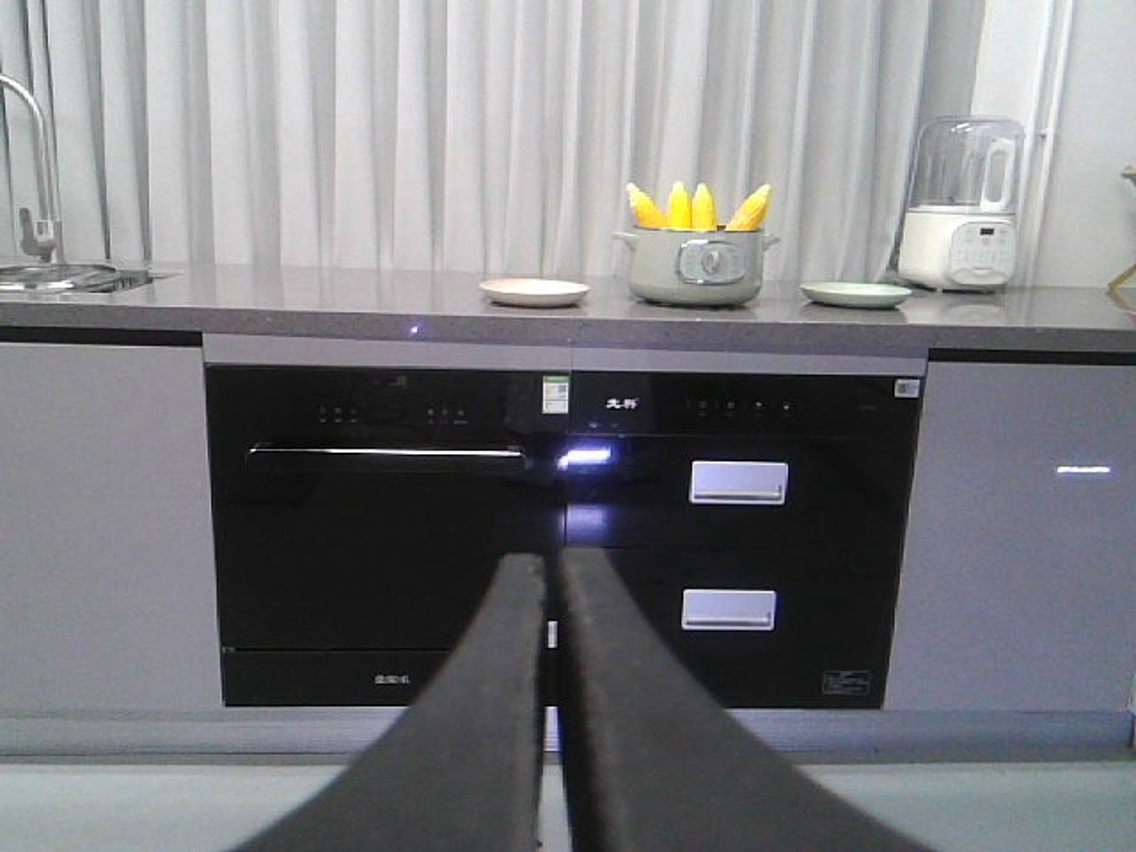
**Question:** Getting the corn to the white plate located at (510,291) means moving it which way on screen, right or left?
**Answer:** left

**Question:** is the pot located at (680,267) more than 20cm across
(Y/N)
**Answer:** N

**Question:** Which 3D move takes the pot located at (680,267) to the corn located at (751,213), stated as camera left/right, up/down and forward/back distances? In cm, please.
**Answer:** 13.7cm right, 10.5cm up and 7.8cm forward

